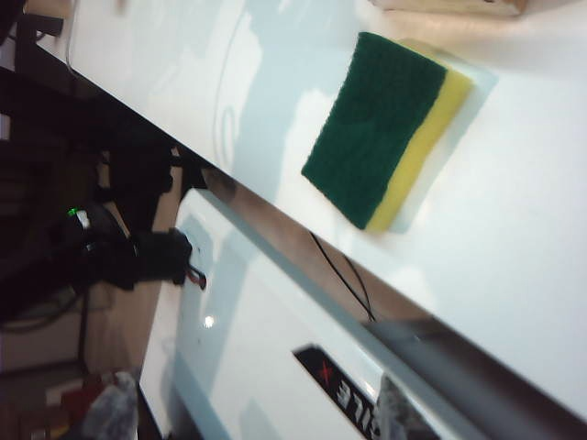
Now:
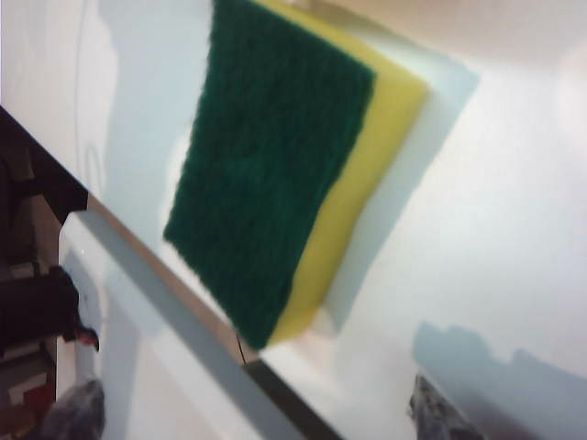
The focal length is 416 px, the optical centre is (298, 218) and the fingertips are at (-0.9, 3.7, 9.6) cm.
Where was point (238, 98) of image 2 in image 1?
[366, 86]
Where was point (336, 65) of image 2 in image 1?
[427, 65]
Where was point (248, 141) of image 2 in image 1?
[368, 110]
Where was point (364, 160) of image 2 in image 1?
[437, 115]
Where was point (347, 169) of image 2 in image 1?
[427, 119]
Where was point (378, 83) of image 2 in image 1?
[448, 74]
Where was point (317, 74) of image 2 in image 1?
[416, 70]
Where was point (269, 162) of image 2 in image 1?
[380, 120]
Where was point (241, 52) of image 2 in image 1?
[372, 62]
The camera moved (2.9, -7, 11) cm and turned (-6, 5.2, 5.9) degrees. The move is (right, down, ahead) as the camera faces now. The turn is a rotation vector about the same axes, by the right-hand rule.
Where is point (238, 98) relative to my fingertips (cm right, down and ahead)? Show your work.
In image 1: (366, 86)
Lens distortion: small
Without the rotation = (366, 86) rotated by (6, -5.2, -5.9) degrees = (313, 33)
Disparity in x = 313 - 238 = 75 px
Pixels from centre = 313 - 298 = 15 px
Depth = (focal length * move right - pixels from centre * move ahead) / disparity = (416 * 2.9 - 15 * 11) / 75 = (1206.4 - 165) / 75 = 1041.4 / 75 = 13.9 cm
Right of the camera = (x - centre x) * depth / focal length = (238 - 298) * 13.9 / 416 = -2.0 cm
Down from the camera = (y - centre y) * depth / focal length = (98 - 218) * 13.9 / 416 = -4.0 cm
From the fingertips = (right, down, depth) - fingertips = (-2.0, -4.0, 13.9) - (-0.9, 3.7, 9.6) = (-1.1, -7.7, 4.3) cm
Is that point where the fingertips would close? no
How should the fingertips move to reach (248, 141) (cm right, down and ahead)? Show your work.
In image 1: (368, 110)
Lens distortion: small
Without the rotation = (368, 110) rotated by (6, -5.2, -5.9) degrees = (317, 58)
Disparity in y = 58 - 141 = -83 px
Pixels from centre = 58 - 218 = -160 px
Depth = (focal length * move down - pixels from centre * move ahead) / disparity = (416 * (-7) - (-160) * 11) / (-83) = (-2912 - (-1760)) / (-83) = -1152 / (-83) = 13.9 cm
Right of the camera = (x - centre x) * depth / focal length = (248 - 298) * 13.9 / 416 = -1.7 cm
Down from the camera = (y - centre y) * depth / focal length = (141 - 218) * 13.9 / 416 = -2.6 cm
From the fingertips = (right, down, depth) - fingertips = (-1.7, -2.6, 13.9) - (-0.9, 3.7, 9.6) = (-0.8, -6.3, 4.3) cm
Is that point where the fingertips would close? no
